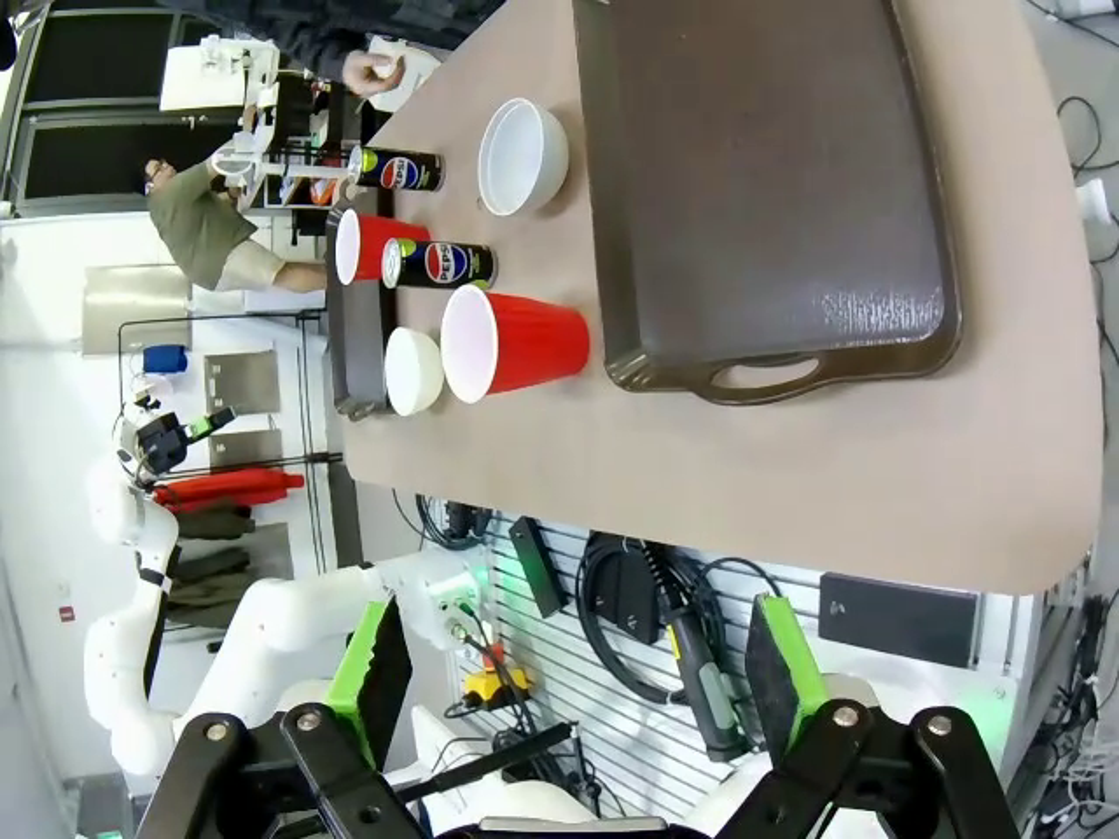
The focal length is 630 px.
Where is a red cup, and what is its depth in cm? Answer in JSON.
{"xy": [507, 341], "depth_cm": 49.3}
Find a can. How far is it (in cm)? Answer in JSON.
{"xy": [413, 263], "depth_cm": 61.4}
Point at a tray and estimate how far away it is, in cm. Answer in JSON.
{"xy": [771, 231], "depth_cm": 39.4}
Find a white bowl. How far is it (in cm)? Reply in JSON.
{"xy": [514, 144], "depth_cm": 59.9}
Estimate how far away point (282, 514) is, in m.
4.173
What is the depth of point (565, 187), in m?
0.564
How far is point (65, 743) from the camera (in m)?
3.033
